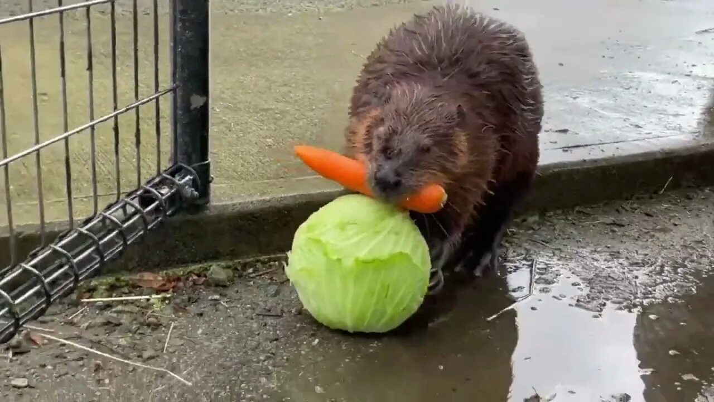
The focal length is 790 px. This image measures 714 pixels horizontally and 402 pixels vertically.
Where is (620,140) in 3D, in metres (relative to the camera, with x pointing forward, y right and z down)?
(3.34, 1.11, -0.25)

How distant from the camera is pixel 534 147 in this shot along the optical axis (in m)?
2.60

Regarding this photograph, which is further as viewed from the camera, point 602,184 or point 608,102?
point 608,102

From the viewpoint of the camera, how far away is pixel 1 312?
5.72ft

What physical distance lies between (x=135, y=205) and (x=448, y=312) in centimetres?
96

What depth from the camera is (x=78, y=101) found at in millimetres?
3324

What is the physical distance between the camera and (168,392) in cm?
189

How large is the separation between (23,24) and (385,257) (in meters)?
3.16

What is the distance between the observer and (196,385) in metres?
1.92

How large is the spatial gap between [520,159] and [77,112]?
1788 millimetres

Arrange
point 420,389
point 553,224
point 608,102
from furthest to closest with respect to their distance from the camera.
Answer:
point 608,102
point 553,224
point 420,389

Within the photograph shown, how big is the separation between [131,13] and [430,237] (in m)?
3.32

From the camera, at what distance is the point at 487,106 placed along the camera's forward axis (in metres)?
2.34

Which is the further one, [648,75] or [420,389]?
[648,75]

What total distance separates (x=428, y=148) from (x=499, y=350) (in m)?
0.59

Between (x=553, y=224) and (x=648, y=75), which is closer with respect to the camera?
(x=553, y=224)

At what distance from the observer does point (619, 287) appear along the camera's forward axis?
99.7 inches

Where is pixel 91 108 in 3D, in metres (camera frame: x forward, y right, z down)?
(2.02, -0.68, -0.24)

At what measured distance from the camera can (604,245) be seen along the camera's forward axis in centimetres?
283

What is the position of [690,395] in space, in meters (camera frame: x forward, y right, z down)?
(2.04, 0.86, 0.50)

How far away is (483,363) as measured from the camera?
6.91 feet

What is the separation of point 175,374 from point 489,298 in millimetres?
1000

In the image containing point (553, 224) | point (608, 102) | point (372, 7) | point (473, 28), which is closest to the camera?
point (473, 28)
